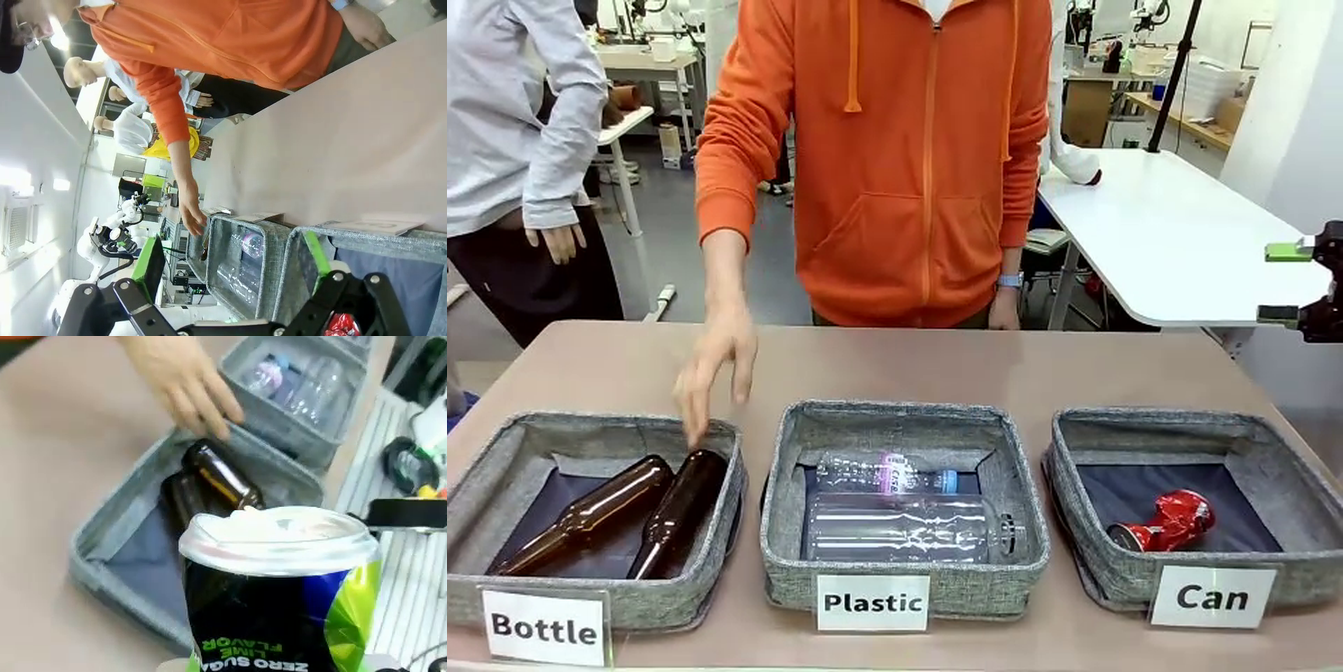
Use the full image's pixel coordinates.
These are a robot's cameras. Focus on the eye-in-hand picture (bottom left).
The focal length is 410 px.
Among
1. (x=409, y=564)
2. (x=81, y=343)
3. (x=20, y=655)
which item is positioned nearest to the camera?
(x=20, y=655)

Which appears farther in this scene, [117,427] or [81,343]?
[81,343]

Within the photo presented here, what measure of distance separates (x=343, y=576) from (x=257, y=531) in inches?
1.03

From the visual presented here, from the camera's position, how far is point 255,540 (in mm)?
105

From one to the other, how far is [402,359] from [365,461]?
1.36m

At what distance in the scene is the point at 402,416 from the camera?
106.7 centimetres

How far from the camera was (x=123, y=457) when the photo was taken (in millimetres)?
576

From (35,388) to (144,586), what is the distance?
1.248 ft

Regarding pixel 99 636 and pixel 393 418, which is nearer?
pixel 99 636

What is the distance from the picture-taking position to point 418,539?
84.4 cm

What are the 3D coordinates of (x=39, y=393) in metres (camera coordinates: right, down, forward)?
(-0.295, -0.182, 0.598)

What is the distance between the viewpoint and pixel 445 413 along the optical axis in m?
0.90

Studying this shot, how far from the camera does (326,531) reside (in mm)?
107

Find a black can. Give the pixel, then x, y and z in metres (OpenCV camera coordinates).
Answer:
(278, 620), at (0.014, 0.029, 0.098)

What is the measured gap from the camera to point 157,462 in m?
0.54

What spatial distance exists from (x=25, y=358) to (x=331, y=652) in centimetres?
72.0

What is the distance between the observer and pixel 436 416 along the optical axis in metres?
0.93

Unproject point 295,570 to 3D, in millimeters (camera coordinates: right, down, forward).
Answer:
(17, 16, 95)
